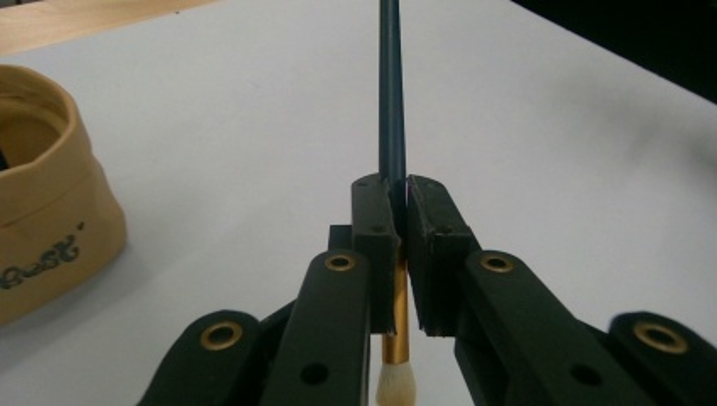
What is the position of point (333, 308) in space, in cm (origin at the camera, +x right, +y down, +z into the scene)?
(-0.4, 1.7, 6.0)

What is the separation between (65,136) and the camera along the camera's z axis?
12.9 cm

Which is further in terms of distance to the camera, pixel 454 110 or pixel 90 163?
pixel 454 110

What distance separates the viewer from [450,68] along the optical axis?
1.191 ft

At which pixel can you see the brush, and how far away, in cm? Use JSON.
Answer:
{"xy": [389, 102], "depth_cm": 10.0}

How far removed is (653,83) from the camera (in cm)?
43.2

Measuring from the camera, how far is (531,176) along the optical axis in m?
0.290

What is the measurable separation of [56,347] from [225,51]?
0.241m

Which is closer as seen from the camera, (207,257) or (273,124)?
(207,257)

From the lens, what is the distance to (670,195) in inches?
12.35

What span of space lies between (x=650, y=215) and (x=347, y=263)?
32.3cm

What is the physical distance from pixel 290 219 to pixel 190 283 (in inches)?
2.52

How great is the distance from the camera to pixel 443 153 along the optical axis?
284 mm

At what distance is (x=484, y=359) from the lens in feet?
0.227

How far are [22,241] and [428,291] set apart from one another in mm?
145

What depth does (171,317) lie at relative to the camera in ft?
0.563

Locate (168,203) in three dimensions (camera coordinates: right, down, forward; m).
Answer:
(-0.108, 0.000, 0.207)

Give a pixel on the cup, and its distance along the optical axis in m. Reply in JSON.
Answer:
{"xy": [41, 195], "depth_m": 0.127}

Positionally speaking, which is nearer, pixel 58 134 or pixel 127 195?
pixel 58 134
